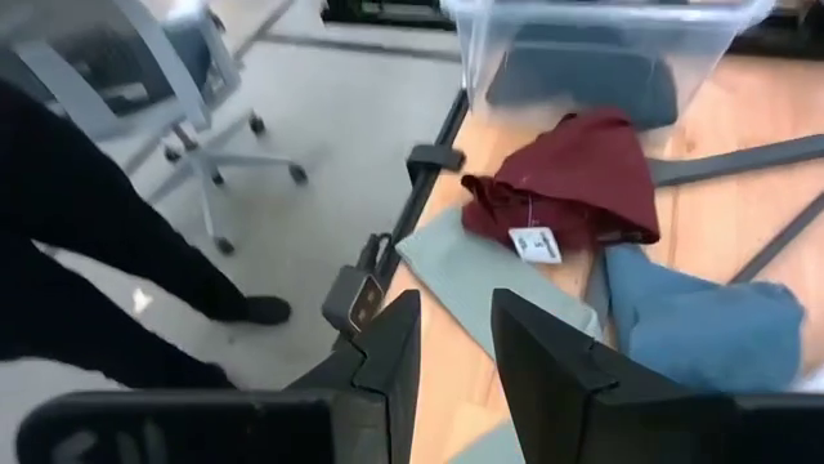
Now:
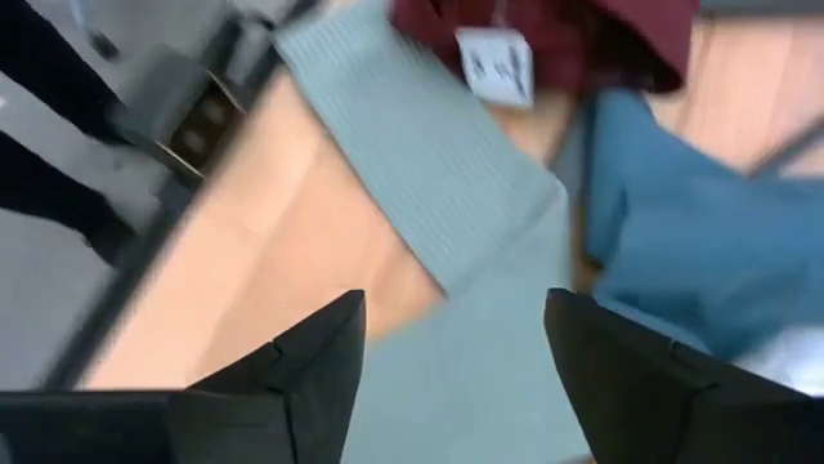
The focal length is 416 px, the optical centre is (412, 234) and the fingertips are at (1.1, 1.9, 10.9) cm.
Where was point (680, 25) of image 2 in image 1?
[645, 204]
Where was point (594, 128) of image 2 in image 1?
[608, 270]
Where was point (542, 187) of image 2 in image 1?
[580, 313]
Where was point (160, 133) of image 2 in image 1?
[348, 313]
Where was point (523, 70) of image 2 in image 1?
[550, 242]
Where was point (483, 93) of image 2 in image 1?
[529, 258]
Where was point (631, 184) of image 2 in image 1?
[638, 302]
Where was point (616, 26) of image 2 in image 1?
[604, 211]
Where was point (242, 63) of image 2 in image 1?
[378, 262]
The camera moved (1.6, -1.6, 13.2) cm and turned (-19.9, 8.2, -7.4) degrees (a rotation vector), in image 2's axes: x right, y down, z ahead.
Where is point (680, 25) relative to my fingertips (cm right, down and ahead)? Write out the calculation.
In image 1: (645, 204)
Lens distortion: small
Corrected for the turn = (645, 204) rotated by (19.9, -8.2, 7.4) degrees = (597, 85)
Parallax in x = 597 - 680 = -83 px
Pixels from centre = 597 - 412 = 185 px
Depth = (focal length × move right - pixels from centre × move ahead) / parallax = (416 × 1.6 - 185 × 13.2) / (-83) = (665.6 - 2442) / (-83) = -1776.4 / (-83) = 21.4 cm
Right of the camera ≈ 14.0 cm
Down from the camera ≈ -10.9 cm
From the fingertips = (right, down, depth) - fingertips = (14.0, -10.9, 21.4) - (1.1, 1.9, 10.9) = (12.9, -12.8, 10.5) cm
Would the fingertips close on that exact spot? no
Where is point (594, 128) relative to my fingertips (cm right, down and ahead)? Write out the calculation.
In image 1: (608, 270)
Lens distortion: small
Corrected for the turn = (608, 270) rotated by (19.9, -8.2, 7.4) degrees = (546, 146)
Parallax in x = 546 - 594 = -48 px
Pixels from centre = 546 - 412 = 134 px
Depth = (focal length × move right - pixels from centre × move ahead) / parallax = (416 × 1.6 - 134 × 13.2) / (-48) = (665.6 - 1768.8) / (-48) = -1103.2 / (-48) = 23.0 cm
Right of the camera = (x - centre x) × depth / focal length = (594 - 412) × 23.0 / 416 = 10.1 cm
Down from the camera = (y - centre y) × depth / focal length = (128 - 234) × 23.0 / 416 = -5.9 cm
From the fingertips = (right, down, depth) - fingertips = (10.1, -5.9, 23.0) - (1.1, 1.9, 10.9) = (9.0, -7.8, 12.1) cm
Would the fingertips close on that exact spot? no
